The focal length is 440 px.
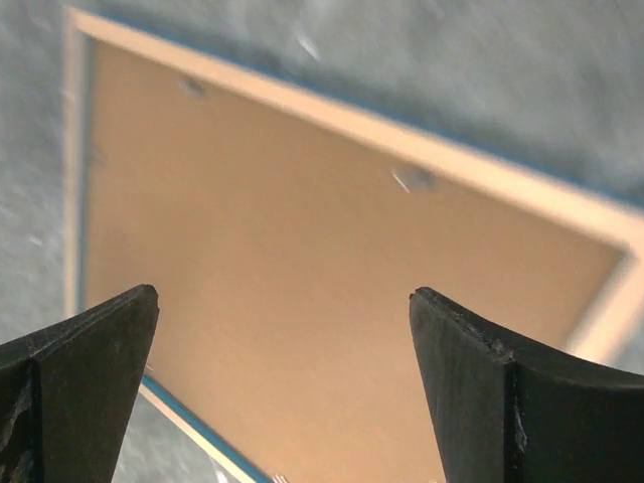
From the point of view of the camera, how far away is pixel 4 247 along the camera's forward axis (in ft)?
1.856

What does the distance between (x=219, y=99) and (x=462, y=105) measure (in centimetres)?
17.3

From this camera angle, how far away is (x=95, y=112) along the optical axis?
0.392 metres

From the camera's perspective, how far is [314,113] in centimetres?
27.3

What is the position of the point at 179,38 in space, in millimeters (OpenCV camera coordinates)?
(-107, -152, 320)

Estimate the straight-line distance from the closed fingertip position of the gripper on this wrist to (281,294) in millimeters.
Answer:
184

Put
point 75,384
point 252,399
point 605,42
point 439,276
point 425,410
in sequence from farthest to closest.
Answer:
point 252,399, point 425,410, point 439,276, point 605,42, point 75,384

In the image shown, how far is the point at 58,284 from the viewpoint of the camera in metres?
0.511

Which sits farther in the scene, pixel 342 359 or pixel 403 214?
pixel 342 359

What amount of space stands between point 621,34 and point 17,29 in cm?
51.4

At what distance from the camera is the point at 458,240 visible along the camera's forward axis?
25.3 centimetres

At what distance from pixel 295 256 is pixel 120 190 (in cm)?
20.1

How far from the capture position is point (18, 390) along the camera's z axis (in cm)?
7.4

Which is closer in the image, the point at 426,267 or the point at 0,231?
the point at 426,267

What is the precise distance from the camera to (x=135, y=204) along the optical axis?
396 mm

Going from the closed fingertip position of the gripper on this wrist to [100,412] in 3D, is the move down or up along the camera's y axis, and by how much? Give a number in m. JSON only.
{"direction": "down", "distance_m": 0.024}

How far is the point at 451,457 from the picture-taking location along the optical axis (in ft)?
0.365

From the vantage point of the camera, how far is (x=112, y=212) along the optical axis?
16.45 inches

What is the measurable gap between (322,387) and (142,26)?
316mm

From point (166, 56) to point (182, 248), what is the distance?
0.155 m

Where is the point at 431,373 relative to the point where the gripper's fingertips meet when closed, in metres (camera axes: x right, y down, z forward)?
(0.044, 0.020, -0.023)

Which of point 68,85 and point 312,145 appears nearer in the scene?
point 312,145

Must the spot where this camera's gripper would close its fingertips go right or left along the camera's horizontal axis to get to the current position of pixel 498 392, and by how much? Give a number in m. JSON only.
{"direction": "right", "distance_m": 0.047}

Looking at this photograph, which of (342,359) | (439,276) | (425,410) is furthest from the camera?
(342,359)

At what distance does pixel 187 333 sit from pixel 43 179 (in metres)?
0.251

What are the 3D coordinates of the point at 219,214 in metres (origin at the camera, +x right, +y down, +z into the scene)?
(-0.082, -0.021, 0.343)

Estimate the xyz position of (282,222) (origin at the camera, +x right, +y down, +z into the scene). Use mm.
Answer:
(-29, -13, 314)
